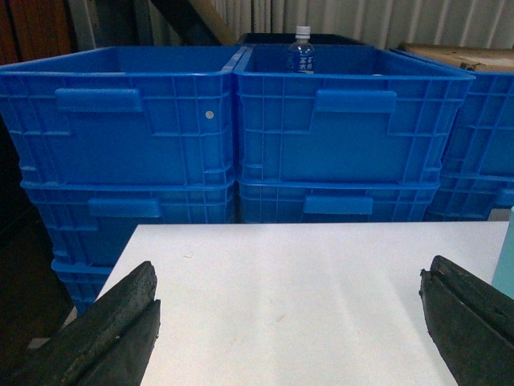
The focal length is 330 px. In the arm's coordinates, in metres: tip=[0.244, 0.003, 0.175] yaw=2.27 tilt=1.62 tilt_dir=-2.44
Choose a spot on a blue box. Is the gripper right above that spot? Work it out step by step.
Blue box: pixel (267, 203)
Spot straight below the gripper: below the picture
Gap right in the picture ≈ -0.006 m
Gap up in the picture ≈ 0.377 m
Picture right, in the arm's axes = (cos(yaw), sin(yaw)) = (cos(2.27), sin(2.27)) = (-0.644, 0.765)
Picture up, in the arm's axes = (-sin(yaw), cos(yaw)) = (-0.765, -0.644)
Move = gap right · picture right + gap up · picture up = -0.006 · (-0.644, 0.765) + 0.377 · (-0.765, -0.644) = (-0.285, -0.247) m
Target = tip + move = (0.244, 0.003) + (-0.285, -0.247) = (-0.041, -0.244) m
Distance to move = √((-0.285)² + (-0.247)²) = 0.377 m
Lined up (within 0.02 m)? 0.377 ≥ 0.02, so no
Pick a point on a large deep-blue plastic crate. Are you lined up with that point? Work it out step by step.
Large deep-blue plastic crate: pixel (368, 120)
Spot straight below the gripper: below the picture
Gap right in the picture ≈ 0.135 m
Gap up in the picture ≈ 0.371 m
Picture right, in the arm's axes = (cos(yaw), sin(yaw)) = (cos(2.27), sin(2.27)) = (-0.644, 0.765)
Picture up, in the arm's axes = (-sin(yaw), cos(yaw)) = (-0.765, -0.644)
Move = gap right · picture right + gap up · picture up = 0.135 · (-0.644, 0.765) + 0.371 · (-0.765, -0.644) = (-0.371, -0.136) m
Target = tip + move = (0.244, 0.003) + (-0.371, -0.136) = (-0.127, -0.133) m
Distance to move = √((-0.371)² + (-0.136)²) = 0.395 m
Lined up (within 0.02 m)? 0.395 ≥ 0.02, so no
